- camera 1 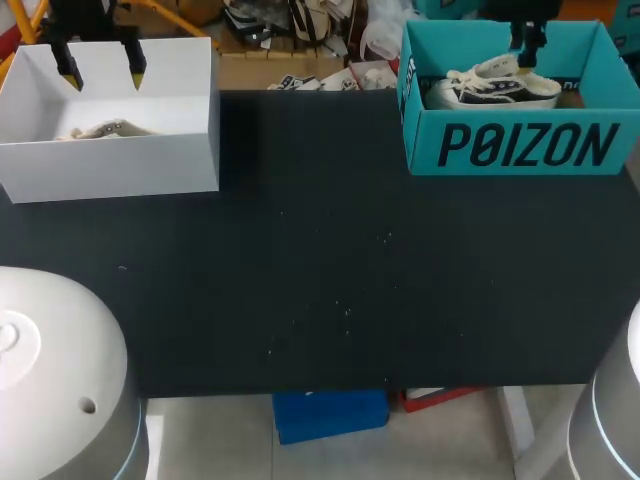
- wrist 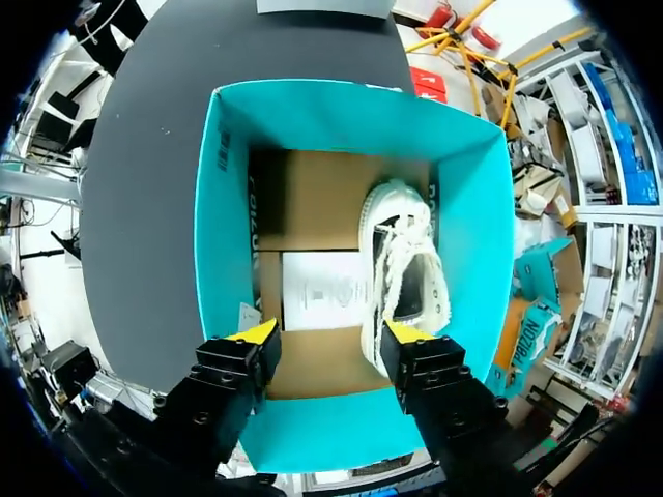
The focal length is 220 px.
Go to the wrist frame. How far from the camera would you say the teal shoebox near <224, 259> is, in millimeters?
169 mm.
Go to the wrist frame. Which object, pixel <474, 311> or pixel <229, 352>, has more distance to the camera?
Pixel <474, 311>.
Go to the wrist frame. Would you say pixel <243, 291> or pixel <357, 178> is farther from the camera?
Pixel <357, 178>.
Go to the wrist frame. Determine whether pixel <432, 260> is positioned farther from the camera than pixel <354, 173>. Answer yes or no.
No.
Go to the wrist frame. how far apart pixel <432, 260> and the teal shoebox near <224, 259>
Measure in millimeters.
208 mm.
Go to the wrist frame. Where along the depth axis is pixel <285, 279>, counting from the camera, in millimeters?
290 mm.
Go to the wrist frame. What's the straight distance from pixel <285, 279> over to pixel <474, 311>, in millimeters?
248 mm.
